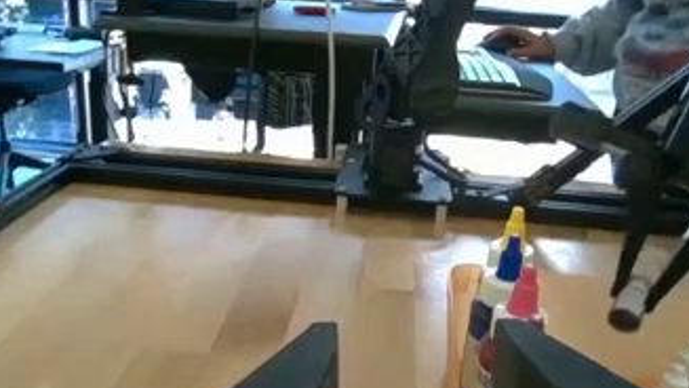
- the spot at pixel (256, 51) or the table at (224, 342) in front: The table at (224, 342).
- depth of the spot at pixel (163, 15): 108.5 cm.
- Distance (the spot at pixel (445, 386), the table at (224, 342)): 15.5 cm.
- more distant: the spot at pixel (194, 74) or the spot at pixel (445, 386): The spot at pixel (194, 74).
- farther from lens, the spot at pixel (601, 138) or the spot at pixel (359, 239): The spot at pixel (359, 239).
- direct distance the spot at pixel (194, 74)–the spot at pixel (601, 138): 80.3 cm.
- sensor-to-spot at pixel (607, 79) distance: 136.7 cm.
